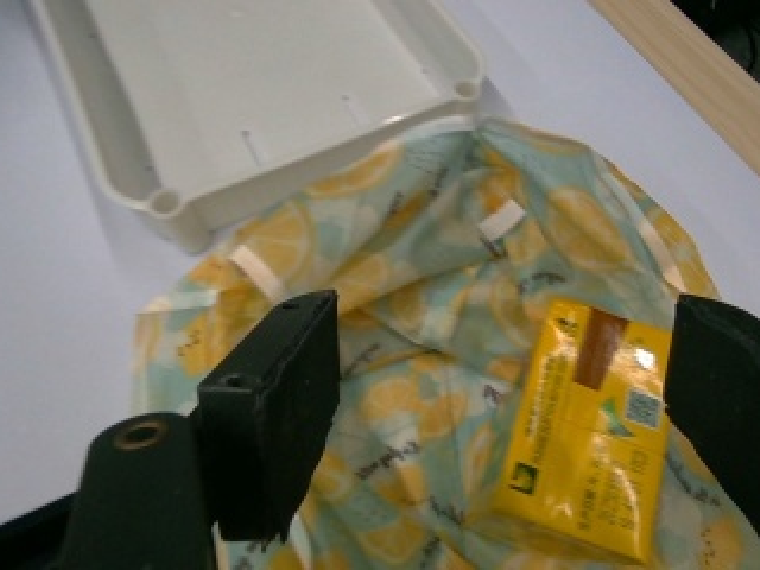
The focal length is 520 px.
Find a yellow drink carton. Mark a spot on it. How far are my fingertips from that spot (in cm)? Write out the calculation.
Where the fingertips would meet: at (493, 315), depth ≈ 11.2 cm
Yellow drink carton: at (571, 497), depth ≈ 13.0 cm
Forward = object depth − fingertip depth = 13.0 − 11.2 = 1.8 cm
Right of the fingertips ≈ 2.1 cm
Down from the fingertips ≈ 4.7 cm
Total distance = √(forward² + right² + down²) = √(1.8² + 2.1² + 4.7²) = 5.5 cm
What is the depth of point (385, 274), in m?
0.220
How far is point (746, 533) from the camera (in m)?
0.218
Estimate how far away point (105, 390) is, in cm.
23.6
